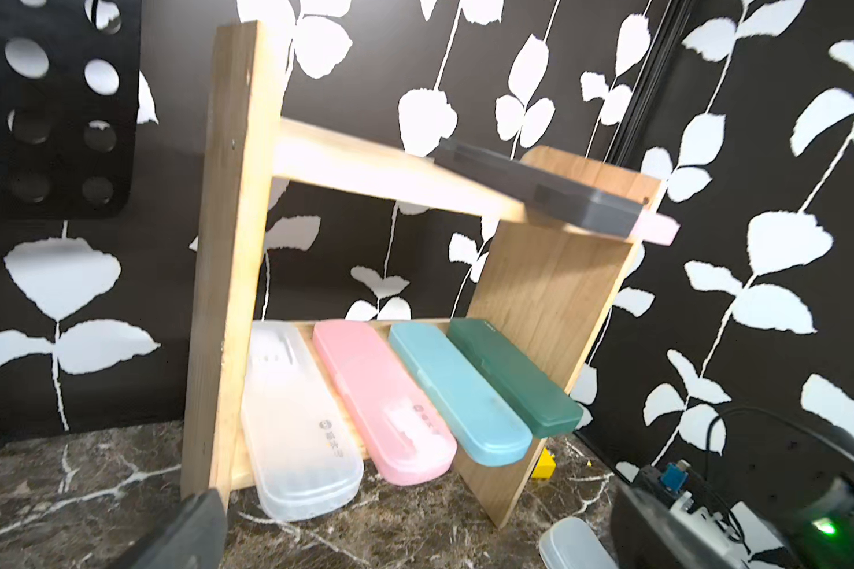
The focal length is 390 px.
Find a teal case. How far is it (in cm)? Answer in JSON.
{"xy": [547, 409], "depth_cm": 42.2}
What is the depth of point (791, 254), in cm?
62.2
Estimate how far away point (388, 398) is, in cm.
36.5
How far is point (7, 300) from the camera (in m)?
0.44
